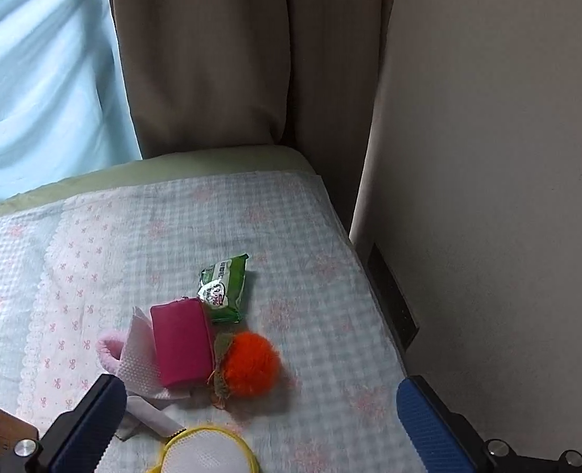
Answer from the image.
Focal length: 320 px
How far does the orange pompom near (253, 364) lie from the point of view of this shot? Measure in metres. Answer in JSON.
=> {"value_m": 0.315}
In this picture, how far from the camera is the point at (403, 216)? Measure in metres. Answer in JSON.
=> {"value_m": 0.646}
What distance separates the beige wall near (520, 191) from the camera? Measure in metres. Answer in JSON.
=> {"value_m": 0.333}
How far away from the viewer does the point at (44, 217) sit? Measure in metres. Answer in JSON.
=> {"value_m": 0.558}
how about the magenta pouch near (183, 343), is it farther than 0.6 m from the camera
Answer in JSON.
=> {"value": false}
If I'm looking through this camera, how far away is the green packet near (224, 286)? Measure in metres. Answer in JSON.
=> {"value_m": 0.401}
